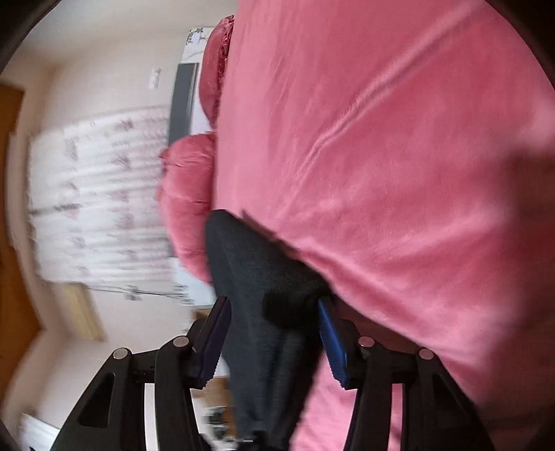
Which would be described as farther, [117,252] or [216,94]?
[117,252]

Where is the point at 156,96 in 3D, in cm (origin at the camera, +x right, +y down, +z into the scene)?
(-108.6, -135.2, 143.0)

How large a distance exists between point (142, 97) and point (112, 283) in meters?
1.929

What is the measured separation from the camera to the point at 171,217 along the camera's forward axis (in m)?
1.071

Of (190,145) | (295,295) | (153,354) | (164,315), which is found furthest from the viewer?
(164,315)

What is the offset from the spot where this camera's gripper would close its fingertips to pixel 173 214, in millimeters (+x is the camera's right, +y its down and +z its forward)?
(-535, -185, 928)

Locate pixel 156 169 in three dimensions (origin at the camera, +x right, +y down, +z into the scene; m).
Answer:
(-1.034, -0.645, 1.625)

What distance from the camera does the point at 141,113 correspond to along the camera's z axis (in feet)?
4.612

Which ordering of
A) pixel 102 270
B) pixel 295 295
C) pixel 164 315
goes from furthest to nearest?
pixel 164 315, pixel 102 270, pixel 295 295

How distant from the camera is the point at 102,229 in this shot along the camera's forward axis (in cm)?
161.2

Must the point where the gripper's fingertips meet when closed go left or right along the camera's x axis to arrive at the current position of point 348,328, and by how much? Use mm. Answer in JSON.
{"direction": "right", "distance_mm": 32}

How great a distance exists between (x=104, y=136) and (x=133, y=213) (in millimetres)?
830

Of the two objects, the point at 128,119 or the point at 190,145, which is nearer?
the point at 190,145

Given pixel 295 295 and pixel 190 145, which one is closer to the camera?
pixel 295 295

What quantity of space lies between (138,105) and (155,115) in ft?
0.829

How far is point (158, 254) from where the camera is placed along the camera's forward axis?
6.143ft

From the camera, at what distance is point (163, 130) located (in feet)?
5.025

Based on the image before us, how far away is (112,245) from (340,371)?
229.2cm

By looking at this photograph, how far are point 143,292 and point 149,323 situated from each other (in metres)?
0.451

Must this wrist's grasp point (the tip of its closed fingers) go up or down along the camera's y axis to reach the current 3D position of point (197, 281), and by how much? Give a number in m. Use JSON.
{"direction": "down", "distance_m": 0.354}

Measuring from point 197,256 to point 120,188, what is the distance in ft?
4.085

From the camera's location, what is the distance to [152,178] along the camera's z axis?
1.636 meters

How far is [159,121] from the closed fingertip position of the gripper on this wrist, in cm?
202.7

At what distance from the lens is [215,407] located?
4.527ft

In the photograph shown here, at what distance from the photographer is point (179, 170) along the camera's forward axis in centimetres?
101.0

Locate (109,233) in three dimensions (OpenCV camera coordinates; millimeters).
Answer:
(-1598, -87, 1648)

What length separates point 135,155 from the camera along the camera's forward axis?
1517 mm
